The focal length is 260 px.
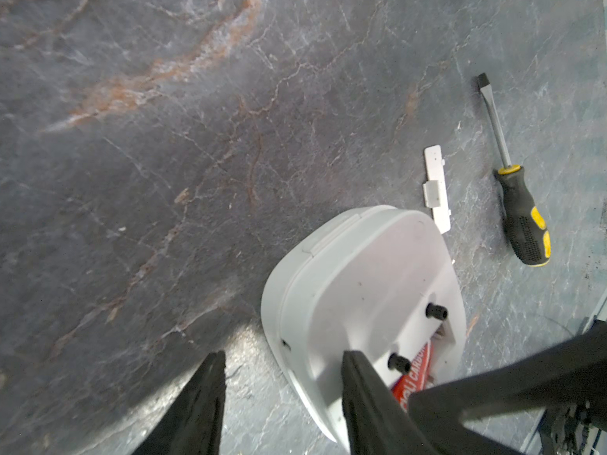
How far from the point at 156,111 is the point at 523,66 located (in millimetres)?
315

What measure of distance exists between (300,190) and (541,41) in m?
0.310

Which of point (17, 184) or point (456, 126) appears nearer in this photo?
point (17, 184)

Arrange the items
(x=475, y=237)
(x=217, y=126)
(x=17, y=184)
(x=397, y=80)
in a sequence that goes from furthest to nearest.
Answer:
(x=475, y=237) → (x=397, y=80) → (x=217, y=126) → (x=17, y=184)

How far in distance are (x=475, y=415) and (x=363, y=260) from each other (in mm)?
61

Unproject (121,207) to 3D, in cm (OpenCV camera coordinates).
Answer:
(-6.7, -0.7, 8.9)

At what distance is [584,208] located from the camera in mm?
358

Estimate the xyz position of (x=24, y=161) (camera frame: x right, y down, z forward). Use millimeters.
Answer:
(-88, -19, 74)

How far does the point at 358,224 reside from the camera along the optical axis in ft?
0.379

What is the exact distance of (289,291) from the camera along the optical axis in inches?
4.26

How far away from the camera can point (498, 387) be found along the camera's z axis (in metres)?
0.100

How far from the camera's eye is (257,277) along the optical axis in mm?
120

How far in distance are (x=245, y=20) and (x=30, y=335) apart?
138 mm

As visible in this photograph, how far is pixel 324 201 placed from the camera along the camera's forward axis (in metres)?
0.139

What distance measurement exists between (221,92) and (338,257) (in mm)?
81

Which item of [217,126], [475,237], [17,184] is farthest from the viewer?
[475,237]

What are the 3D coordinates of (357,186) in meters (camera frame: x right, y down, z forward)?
(0.030, -0.022, 0.151)

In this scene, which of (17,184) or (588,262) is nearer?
(17,184)

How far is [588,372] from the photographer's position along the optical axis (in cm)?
9.7

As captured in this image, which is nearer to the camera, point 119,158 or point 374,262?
point 119,158

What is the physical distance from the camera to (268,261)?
0.123 meters

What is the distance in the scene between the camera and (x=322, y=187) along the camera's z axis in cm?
13.8

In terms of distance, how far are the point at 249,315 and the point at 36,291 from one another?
0.077m
